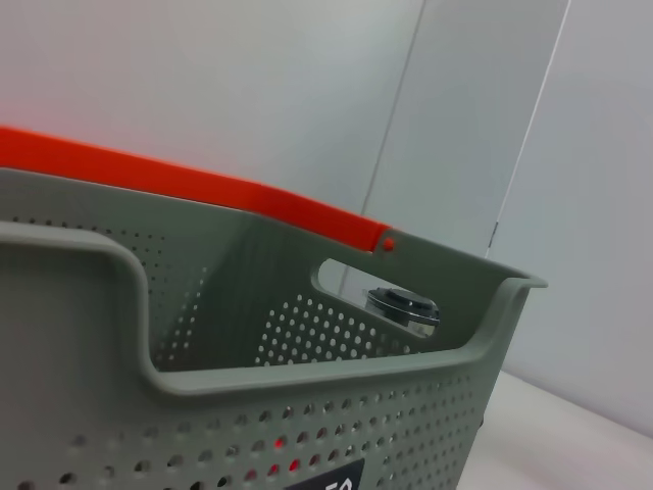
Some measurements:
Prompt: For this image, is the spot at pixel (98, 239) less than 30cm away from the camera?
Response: yes

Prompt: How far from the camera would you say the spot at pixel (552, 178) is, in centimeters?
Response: about 92.8cm

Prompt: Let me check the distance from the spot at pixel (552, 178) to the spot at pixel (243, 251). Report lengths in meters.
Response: about 0.604m

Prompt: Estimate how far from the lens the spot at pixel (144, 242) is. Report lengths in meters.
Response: about 0.439m

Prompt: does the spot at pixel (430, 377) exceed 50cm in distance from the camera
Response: no

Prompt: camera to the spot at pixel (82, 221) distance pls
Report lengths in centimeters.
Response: about 40.4cm

